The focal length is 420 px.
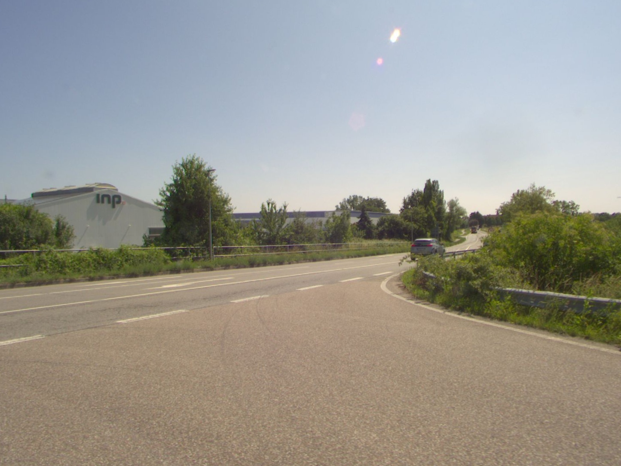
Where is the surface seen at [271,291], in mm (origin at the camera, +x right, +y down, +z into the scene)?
(-1155, 1692, 12603)

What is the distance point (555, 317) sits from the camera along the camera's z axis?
7.13 meters

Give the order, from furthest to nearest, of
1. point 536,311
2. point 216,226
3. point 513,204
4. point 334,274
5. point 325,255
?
point 513,204, point 325,255, point 216,226, point 334,274, point 536,311

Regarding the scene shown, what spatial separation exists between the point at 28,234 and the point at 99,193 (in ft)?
92.9

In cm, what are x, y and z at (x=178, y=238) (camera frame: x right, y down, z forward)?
(-858, 37, 2727)

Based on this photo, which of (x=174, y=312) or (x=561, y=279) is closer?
(x=174, y=312)

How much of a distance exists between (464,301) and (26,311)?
31.2 ft

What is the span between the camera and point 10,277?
15.6m

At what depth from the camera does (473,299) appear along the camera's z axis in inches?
352

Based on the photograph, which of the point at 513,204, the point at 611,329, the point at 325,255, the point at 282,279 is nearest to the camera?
the point at 611,329

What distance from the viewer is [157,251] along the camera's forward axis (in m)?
24.2

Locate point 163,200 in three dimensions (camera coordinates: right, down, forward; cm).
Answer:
(-979, -205, 2818)

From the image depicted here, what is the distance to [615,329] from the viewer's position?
243 inches

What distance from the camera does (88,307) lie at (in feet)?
32.1

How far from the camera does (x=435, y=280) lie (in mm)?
11357

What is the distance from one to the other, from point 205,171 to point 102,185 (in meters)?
34.7

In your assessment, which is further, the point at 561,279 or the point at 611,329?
the point at 561,279

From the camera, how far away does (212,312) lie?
8.87m

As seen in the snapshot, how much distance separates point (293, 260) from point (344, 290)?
1856cm

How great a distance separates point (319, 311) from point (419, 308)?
7.33 ft

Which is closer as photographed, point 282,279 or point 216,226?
point 282,279

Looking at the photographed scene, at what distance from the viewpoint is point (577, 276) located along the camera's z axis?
12209 mm

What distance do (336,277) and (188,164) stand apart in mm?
15224
